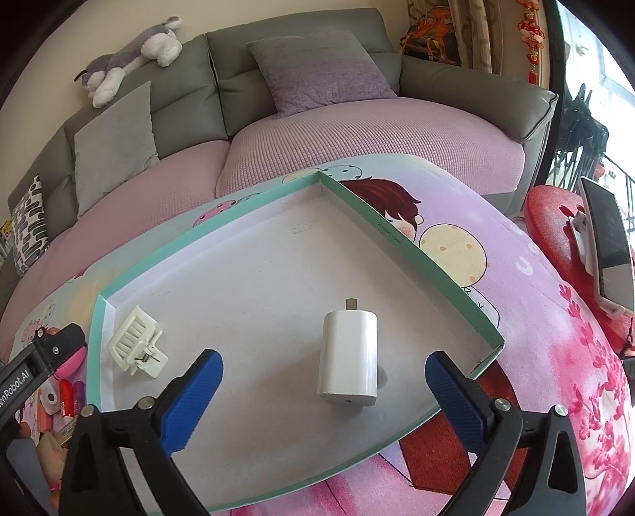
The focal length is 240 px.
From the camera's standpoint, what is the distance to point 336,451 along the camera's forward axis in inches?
4.41

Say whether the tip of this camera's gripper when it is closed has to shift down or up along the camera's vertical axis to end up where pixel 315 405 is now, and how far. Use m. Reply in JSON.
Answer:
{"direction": "down", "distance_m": 0.037}

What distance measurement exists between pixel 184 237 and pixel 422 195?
24.9cm

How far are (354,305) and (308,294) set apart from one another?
5.1cm

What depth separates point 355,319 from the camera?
11.5 cm

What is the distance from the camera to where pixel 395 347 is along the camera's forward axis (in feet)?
0.471

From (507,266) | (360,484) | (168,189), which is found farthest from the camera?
(168,189)

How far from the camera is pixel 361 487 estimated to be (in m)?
0.096

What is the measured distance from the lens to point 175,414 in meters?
0.064

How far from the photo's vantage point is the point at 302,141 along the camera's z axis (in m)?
0.408

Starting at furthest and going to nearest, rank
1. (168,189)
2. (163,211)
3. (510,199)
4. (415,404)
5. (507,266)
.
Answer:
1. (510,199)
2. (168,189)
3. (163,211)
4. (507,266)
5. (415,404)

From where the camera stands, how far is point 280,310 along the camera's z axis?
17.5 cm

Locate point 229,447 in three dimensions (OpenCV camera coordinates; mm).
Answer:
(-58, 104, 118)

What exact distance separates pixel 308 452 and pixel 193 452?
3.16 inches

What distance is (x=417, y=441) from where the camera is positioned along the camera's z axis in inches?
4.19

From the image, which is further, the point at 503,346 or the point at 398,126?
the point at 398,126

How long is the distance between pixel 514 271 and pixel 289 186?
0.739 ft

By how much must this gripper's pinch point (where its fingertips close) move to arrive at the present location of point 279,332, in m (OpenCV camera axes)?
(-0.031, -0.001, 0.035)

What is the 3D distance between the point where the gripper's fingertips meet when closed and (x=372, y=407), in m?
0.046

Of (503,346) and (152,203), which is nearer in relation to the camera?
(503,346)

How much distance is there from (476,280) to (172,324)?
9.87 inches

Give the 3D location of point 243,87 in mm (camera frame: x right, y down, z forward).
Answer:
(-274, -674, 624)

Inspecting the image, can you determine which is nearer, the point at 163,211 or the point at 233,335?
the point at 233,335

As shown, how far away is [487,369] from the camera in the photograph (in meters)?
0.121

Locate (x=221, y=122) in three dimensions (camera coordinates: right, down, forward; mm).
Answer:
(-366, -578, 700)

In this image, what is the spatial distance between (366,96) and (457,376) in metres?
0.825

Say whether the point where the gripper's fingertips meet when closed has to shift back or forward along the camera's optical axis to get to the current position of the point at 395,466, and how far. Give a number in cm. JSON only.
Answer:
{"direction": "back", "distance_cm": 2.9}
